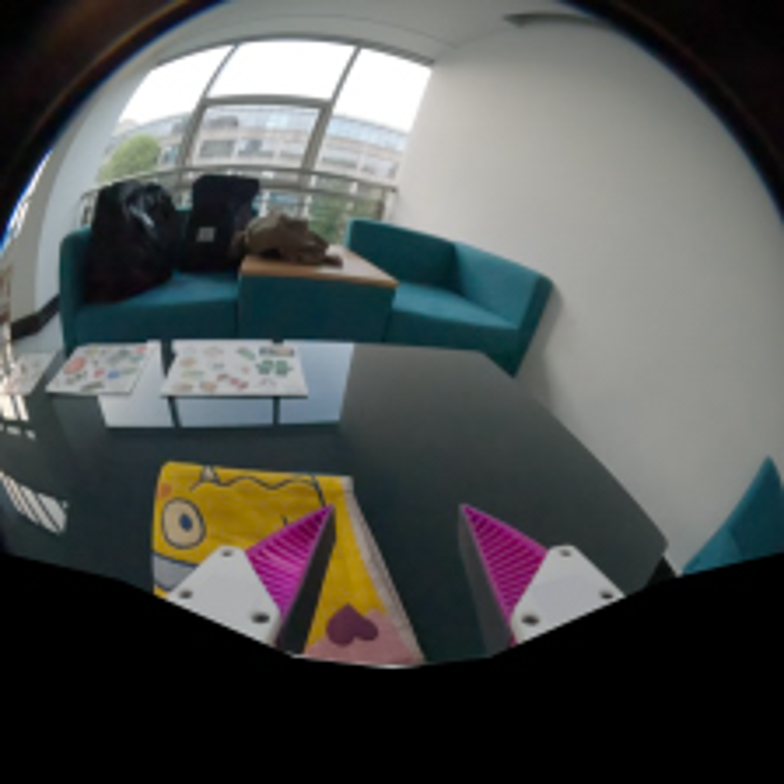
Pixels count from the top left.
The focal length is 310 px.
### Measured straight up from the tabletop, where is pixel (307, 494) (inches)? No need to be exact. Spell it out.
one inch

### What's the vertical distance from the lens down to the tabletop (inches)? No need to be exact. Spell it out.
nine inches

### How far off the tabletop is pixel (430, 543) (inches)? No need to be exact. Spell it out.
zero inches

